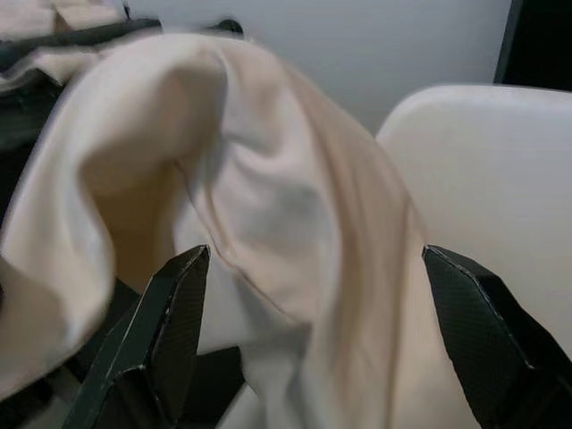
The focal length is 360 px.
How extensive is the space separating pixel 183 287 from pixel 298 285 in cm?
6.8

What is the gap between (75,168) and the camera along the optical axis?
0.109m

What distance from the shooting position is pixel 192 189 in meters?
0.147

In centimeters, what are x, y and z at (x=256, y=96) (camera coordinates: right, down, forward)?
(-1.1, -4.2, 13.4)

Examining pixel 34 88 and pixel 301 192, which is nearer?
pixel 301 192

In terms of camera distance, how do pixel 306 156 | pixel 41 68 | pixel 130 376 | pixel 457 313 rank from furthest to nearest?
pixel 41 68
pixel 306 156
pixel 457 313
pixel 130 376

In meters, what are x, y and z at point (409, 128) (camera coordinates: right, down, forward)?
(0.134, -0.089, 0.392)

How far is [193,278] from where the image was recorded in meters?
0.095

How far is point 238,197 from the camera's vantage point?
14.3cm

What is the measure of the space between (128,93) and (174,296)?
6.9cm

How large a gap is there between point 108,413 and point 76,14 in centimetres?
58.6

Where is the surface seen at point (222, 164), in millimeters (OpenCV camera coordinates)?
(-25, -18, 143)

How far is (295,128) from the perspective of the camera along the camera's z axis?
13.9cm

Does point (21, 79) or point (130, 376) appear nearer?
point (130, 376)

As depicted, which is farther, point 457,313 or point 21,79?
point 21,79

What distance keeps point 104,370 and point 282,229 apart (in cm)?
8.9

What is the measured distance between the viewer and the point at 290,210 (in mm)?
142

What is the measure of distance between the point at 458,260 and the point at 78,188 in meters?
0.112

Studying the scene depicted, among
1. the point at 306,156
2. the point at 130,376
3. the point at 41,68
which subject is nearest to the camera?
the point at 130,376

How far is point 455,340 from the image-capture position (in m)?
0.093

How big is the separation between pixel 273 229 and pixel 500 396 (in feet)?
0.300

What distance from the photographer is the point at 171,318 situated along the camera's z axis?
0.078 metres

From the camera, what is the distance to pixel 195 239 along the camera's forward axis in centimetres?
14.5
